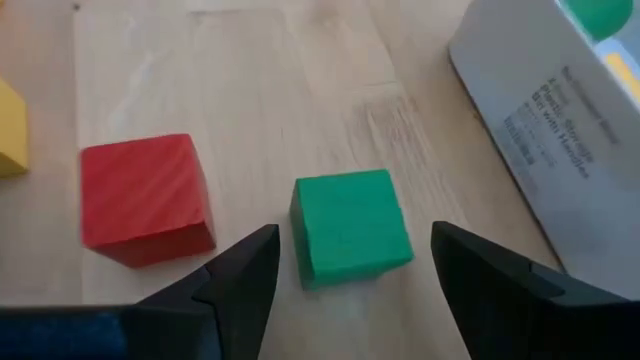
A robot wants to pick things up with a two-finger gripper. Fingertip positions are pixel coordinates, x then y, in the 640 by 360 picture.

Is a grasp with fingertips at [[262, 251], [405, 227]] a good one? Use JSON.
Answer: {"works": true}

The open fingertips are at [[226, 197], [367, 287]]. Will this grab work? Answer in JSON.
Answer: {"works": false, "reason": "finger_hits_object"}

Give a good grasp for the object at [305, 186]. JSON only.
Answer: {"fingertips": [[333, 170], [357, 315]]}

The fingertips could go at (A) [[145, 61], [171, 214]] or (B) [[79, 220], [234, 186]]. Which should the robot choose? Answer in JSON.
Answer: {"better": "B", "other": "finger_hits_object"}

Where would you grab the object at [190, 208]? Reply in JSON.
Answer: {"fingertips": [[73, 231], [241, 195]]}

